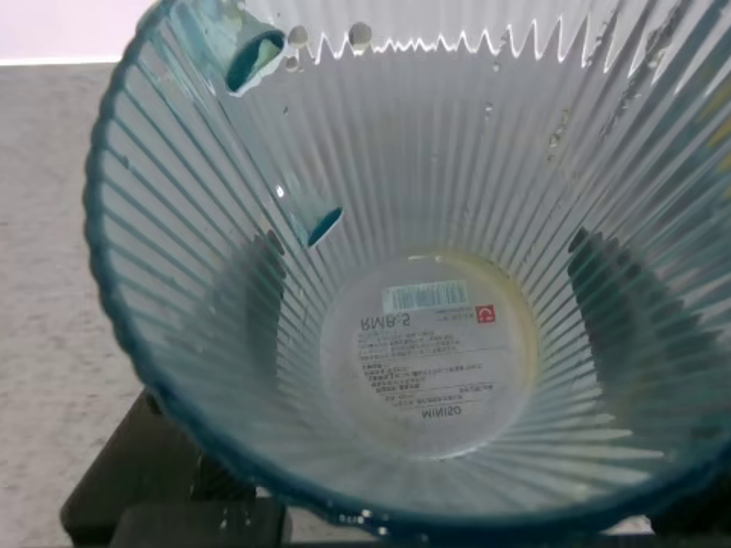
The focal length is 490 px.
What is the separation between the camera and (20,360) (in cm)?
31.4

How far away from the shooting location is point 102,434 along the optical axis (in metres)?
0.289

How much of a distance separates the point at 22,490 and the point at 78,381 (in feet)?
0.213

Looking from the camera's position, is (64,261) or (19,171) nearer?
(64,261)

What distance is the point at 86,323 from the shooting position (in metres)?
0.315

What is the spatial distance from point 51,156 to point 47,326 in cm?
13.0

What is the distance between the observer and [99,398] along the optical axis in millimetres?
297

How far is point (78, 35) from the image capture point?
1.205 feet

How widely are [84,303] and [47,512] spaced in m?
0.121

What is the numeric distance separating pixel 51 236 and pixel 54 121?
0.097 m

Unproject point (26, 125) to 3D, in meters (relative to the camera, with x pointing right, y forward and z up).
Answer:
(-0.254, 0.377, 0.111)

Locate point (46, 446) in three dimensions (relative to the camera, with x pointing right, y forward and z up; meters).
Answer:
(-0.185, 0.293, -0.101)

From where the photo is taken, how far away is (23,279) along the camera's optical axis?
1.093ft

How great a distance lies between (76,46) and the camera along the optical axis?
0.376m

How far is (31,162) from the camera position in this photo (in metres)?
0.365

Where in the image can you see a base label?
[425, 363]
